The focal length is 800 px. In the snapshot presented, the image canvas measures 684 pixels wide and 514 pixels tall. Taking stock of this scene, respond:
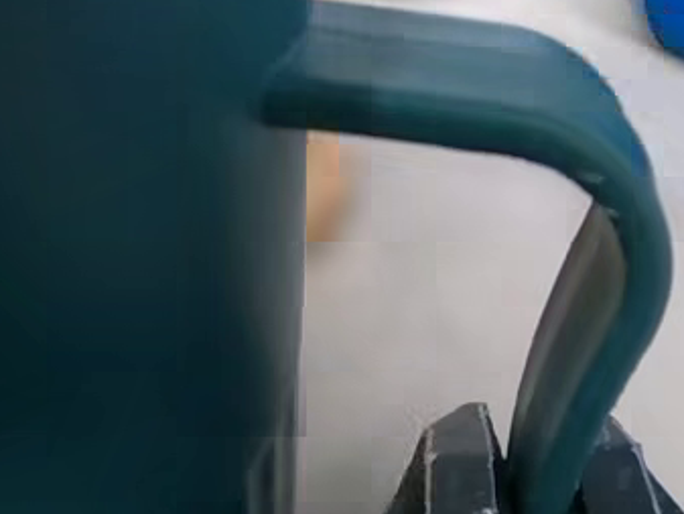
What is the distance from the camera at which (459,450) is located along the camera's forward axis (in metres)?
0.074

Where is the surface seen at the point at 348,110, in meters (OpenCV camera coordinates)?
(0.001, -0.011, 0.060)

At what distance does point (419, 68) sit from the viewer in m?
0.062

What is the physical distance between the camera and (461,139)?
0.193 feet

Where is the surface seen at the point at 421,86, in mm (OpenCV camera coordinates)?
(6, -12, 59)

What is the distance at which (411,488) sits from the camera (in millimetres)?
72

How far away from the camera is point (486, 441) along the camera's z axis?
0.075 metres

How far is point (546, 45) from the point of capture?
0.068 m

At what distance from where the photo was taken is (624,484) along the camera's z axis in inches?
2.63

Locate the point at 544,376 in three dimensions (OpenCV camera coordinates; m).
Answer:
(0.018, 0.011, 0.069)

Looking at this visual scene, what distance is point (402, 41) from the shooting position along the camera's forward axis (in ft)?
0.215

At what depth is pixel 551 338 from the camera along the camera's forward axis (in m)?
0.070
